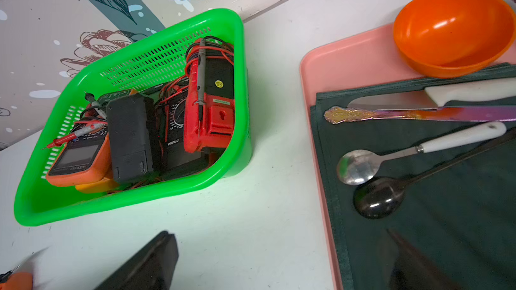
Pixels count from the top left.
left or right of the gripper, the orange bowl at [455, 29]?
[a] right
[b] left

a

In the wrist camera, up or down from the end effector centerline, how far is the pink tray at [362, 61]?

19 mm up

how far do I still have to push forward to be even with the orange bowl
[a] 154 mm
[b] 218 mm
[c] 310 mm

b

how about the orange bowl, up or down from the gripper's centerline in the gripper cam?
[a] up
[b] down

a

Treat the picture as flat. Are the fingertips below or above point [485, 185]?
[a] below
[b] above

a

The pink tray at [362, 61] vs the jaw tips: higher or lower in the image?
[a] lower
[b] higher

b

